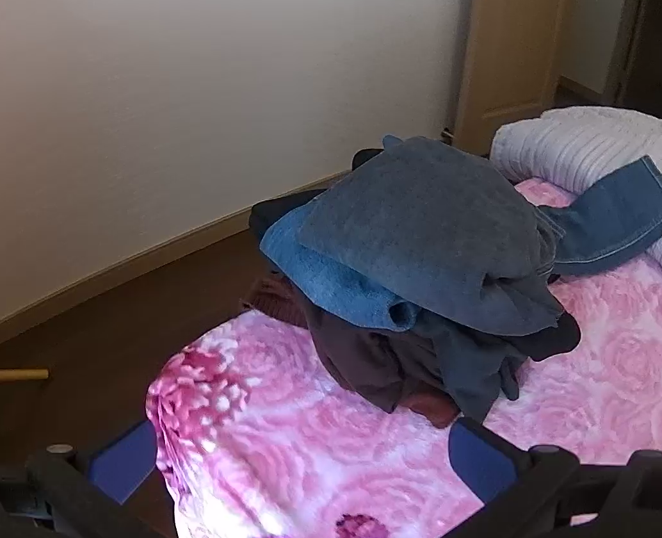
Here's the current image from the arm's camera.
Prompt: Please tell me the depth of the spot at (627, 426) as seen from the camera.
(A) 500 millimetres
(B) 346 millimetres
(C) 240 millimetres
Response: (A)

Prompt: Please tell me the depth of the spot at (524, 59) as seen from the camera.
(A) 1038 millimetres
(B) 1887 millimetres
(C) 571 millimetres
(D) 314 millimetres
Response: (B)

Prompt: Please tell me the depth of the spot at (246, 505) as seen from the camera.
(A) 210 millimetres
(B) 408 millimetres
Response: (B)

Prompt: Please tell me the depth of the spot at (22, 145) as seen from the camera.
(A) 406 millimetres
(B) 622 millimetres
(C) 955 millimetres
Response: (C)

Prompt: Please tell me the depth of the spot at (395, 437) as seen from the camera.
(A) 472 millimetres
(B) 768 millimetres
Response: (A)

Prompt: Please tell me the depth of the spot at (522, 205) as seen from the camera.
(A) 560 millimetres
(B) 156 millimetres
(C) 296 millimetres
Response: (A)

